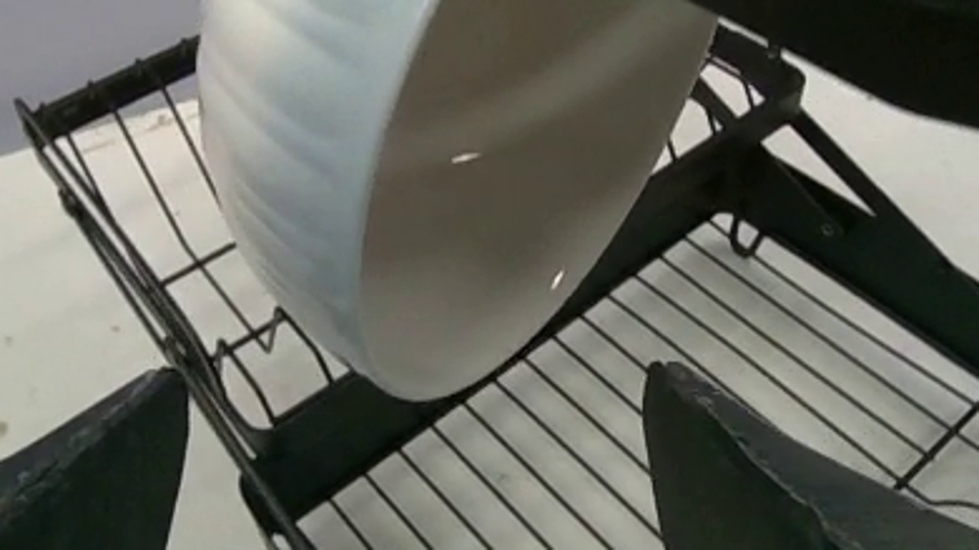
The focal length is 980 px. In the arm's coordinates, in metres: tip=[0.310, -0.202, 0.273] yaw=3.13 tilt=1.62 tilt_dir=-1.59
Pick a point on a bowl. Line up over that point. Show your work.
Bowl: pixel (382, 91)
Spot straight below the gripper: below the picture
Gap right in the picture ≈ 0.001 m
Gap up in the picture ≈ 0.010 m
Picture right, in the arm's axes = (cos(yaw), sin(yaw)) = (cos(3.13), sin(3.13)) = (-1.000, 0.012)
Picture up, in the arm's axes = (-sin(yaw), cos(yaw)) = (-0.012, -1.000)
Move = gap right × picture right + gap up × picture up = 0.001 × (-1.000, 0.012) + 0.010 × (-0.012, -1.000) = (-0.001, -0.010) m
New position = tip + move = (0.310, -0.202) + (-0.001, -0.010) = (0.309, -0.212) m
Distance to move = √((-0.001)² + (-0.010)²) = 0.010 m
Lined up before the move (within 0.02 m)? 0.010 < 0.02, so yes
